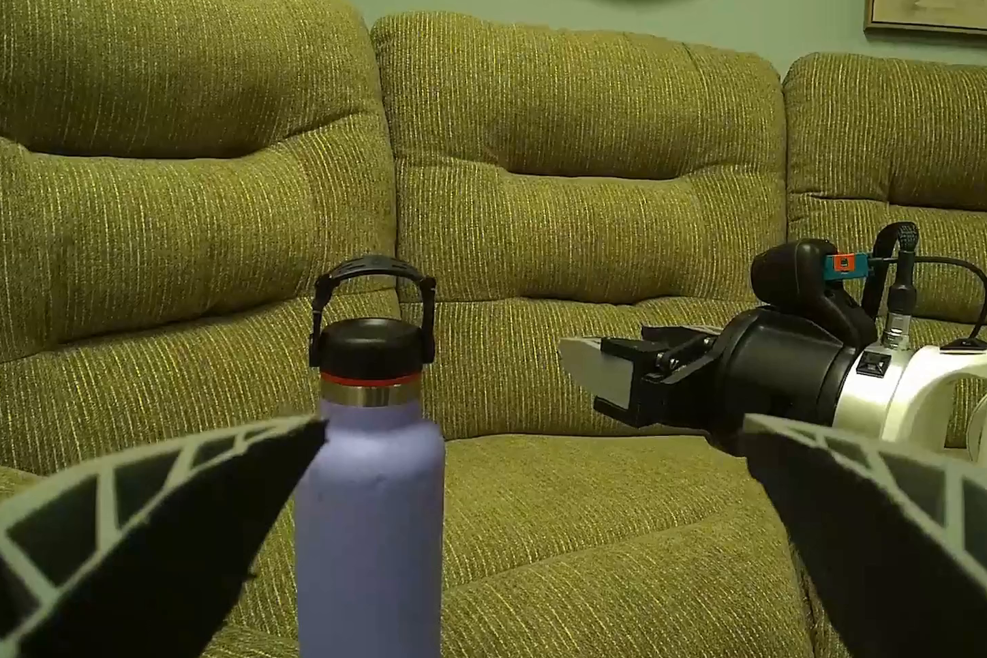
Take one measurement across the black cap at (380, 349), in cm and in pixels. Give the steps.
Physical size ≈ 4.7 cm
Endpoints: (317, 349), (424, 349)
Apparent size = 424 − 317 = 107 px
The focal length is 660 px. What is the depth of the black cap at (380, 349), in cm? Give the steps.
Depth = focal length × physical size ÷ apparent size = 660 × 4.7 ÷ 107 = 29.0 cm
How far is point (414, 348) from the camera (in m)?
0.296
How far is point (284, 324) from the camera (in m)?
0.798
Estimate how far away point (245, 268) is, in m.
0.766
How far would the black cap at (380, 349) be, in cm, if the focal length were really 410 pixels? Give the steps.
Depth = focal length × physical size ÷ apparent size = 410 × 4.7 ÷ 107 = 18.0 cm
